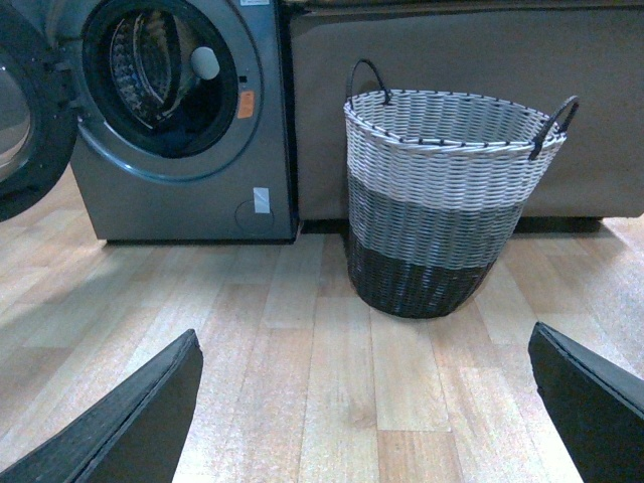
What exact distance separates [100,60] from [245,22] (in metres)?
0.354

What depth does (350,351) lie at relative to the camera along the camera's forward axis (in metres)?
0.835

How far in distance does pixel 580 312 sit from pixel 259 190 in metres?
0.843

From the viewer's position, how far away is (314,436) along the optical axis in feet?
2.175

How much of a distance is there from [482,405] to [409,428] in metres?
0.147

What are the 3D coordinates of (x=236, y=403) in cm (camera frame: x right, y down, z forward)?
(-15.5, 28.4, 72.4)

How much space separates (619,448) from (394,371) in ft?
2.441

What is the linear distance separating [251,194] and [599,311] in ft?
2.967

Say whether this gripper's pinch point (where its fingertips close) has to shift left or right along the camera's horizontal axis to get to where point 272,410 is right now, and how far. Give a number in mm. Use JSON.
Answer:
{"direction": "left", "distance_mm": 97}

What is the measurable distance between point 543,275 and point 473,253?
383mm

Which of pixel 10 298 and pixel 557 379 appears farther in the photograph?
pixel 10 298

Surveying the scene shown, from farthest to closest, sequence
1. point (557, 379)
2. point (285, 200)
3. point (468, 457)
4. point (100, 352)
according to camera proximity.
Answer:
point (285, 200) → point (100, 352) → point (468, 457) → point (557, 379)

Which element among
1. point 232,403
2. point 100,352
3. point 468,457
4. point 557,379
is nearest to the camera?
point 557,379

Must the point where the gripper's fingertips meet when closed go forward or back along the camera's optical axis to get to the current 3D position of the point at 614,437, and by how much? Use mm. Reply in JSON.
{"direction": "back", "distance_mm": 26}

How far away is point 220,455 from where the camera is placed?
2.080 ft

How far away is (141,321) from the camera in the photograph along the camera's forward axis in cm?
92.1

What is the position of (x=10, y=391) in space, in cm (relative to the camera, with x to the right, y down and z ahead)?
(-59.3, 27.7, 75.5)

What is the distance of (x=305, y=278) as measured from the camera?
1.052 m

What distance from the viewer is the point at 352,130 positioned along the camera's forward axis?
2.540 ft

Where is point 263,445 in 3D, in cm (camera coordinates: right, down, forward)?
(-9.6, 32.4, 64.9)

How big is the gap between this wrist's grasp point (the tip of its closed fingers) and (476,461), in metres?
0.649

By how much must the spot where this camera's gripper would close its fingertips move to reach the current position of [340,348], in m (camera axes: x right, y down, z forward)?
(0.030, 0.192, 0.741)

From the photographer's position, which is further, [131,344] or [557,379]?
[131,344]

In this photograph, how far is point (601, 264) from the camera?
1084 mm

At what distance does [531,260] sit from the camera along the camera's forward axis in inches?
43.53

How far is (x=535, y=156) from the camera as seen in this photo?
68.1 centimetres

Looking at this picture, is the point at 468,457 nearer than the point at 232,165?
Yes
